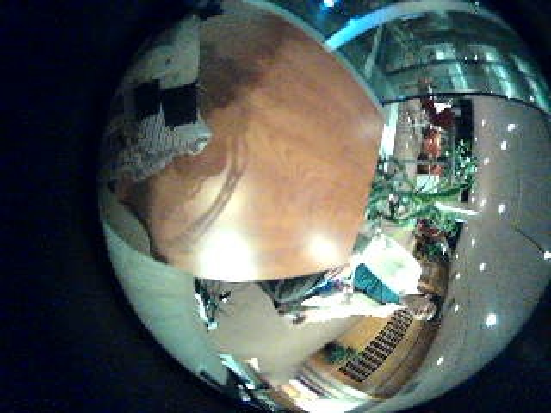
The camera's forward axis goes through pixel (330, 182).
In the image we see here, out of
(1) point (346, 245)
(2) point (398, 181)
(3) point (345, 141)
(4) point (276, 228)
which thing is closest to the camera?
(4) point (276, 228)

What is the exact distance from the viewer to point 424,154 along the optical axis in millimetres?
3628

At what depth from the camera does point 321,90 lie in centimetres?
27.7

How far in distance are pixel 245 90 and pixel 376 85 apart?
103.7 centimetres

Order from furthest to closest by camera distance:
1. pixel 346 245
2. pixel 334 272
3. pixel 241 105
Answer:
pixel 334 272 → pixel 346 245 → pixel 241 105

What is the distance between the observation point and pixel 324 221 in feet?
1.095

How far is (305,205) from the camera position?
28.9 centimetres

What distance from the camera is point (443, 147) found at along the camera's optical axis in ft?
10.481

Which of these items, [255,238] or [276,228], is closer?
[255,238]

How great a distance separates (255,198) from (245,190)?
0.025 meters

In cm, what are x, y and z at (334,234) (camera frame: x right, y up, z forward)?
(1.3, -15.8, 36.8)

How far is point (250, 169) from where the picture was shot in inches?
8.00

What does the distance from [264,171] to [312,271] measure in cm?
30.4

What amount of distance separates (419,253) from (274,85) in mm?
7635

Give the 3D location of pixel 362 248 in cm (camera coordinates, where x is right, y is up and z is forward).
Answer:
(18.9, -39.8, 70.5)

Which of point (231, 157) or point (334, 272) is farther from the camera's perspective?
point (334, 272)

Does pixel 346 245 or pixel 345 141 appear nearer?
pixel 345 141

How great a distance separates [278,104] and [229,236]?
0.867ft

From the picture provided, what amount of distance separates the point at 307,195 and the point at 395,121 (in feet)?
4.259

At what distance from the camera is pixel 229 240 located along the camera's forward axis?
18.3 cm

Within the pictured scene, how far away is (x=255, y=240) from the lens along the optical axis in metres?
0.218

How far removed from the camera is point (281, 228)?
254 millimetres

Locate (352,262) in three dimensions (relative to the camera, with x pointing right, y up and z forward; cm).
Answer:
(12.1, -45.5, 65.1)
